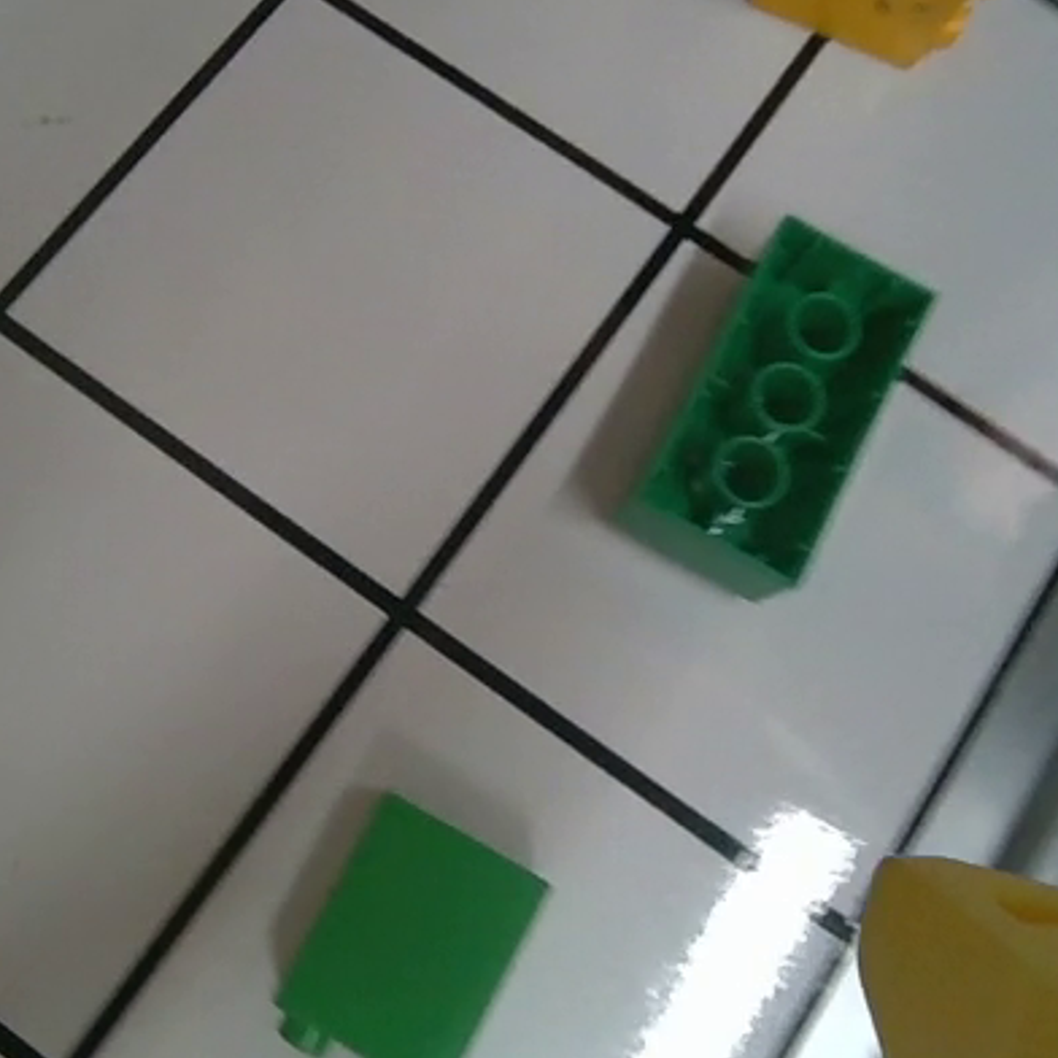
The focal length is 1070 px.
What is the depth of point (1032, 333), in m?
0.219
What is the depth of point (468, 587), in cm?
20.1
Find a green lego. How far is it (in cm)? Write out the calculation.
Position in the image: (398, 970)
Edges: (356, 1051), (470, 837)
Span in the image = √((470 − 356)² + (1051 − 837)²) = 242 px
Real span ≈ 3.8 cm
Distance from the camera = focal length × real span / span in the image = 1070 × 3.8 / 242 = 16.8 cm
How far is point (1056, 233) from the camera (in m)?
0.225
